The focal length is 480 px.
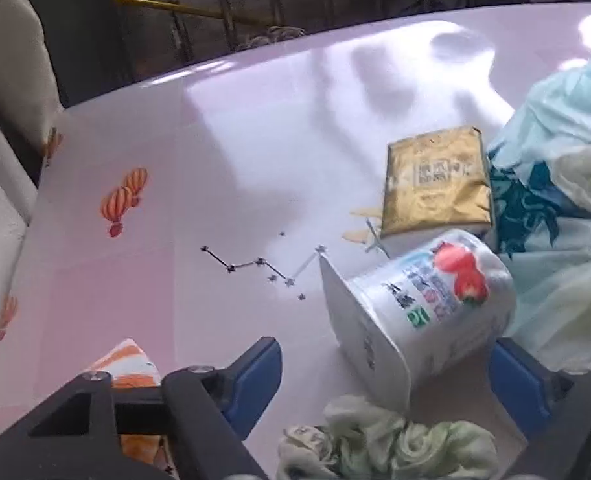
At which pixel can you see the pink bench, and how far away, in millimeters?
[264, 96], 366 millimeters

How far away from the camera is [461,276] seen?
16.4cm

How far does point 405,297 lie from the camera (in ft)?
0.530

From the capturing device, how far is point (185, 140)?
349 millimetres

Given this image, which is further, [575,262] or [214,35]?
[214,35]

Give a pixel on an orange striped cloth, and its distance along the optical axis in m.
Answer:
(128, 365), 0.180 m

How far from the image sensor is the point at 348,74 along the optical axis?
0.365m

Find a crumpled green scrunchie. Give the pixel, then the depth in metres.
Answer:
(387, 446), 0.143 metres

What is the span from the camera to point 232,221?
28.3 centimetres

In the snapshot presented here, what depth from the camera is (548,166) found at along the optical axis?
17.8 cm

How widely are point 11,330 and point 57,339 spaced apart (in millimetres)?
44

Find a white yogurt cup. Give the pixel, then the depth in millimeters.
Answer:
(420,304), 160 millimeters

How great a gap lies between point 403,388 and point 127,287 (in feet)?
0.569

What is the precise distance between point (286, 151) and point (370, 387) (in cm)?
17.6

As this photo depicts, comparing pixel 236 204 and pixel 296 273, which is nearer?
pixel 296 273

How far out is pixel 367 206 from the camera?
26.8cm

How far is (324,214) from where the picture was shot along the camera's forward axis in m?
0.271

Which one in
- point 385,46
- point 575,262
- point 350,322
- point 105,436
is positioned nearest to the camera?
point 105,436

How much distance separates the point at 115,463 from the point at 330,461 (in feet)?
0.313

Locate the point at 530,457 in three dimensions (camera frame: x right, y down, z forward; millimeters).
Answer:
(35, 34, 62)

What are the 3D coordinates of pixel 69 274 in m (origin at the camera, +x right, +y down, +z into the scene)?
(-0.145, 0.022, 0.284)

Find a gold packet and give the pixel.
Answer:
(437, 184)
